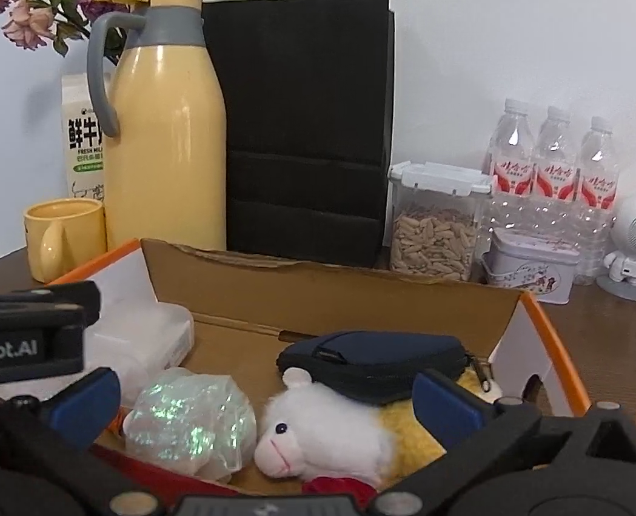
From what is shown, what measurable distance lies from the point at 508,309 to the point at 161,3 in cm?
43.4

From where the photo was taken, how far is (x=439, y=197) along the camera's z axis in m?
0.483

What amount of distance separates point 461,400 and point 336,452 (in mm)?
106

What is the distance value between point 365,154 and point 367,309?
22.1 cm

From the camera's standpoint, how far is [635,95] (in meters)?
0.495

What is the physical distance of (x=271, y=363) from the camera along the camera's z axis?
1.105ft

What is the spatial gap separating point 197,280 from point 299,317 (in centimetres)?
9.3

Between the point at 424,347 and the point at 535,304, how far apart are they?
0.411 feet

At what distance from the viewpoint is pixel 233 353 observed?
34.4 cm

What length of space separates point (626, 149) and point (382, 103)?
374 mm

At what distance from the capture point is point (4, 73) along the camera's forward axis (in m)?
0.722

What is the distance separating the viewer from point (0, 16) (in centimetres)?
68.2

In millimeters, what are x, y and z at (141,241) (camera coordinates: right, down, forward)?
(-154, -15, 374)

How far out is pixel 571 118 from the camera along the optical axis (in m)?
0.532

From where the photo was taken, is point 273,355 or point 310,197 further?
point 310,197

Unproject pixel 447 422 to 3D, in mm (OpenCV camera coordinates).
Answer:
(36, 44, 114)

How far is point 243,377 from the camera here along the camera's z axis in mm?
317

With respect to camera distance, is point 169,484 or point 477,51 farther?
point 477,51

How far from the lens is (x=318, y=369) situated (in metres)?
0.243

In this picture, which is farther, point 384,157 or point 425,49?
point 425,49

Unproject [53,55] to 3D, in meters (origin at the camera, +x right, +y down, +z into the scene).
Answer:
(-0.489, -0.391, 0.684)

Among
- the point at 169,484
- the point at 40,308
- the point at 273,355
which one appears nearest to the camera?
the point at 40,308

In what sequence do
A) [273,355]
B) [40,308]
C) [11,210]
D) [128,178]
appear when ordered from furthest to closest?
1. [11,210]
2. [128,178]
3. [273,355]
4. [40,308]
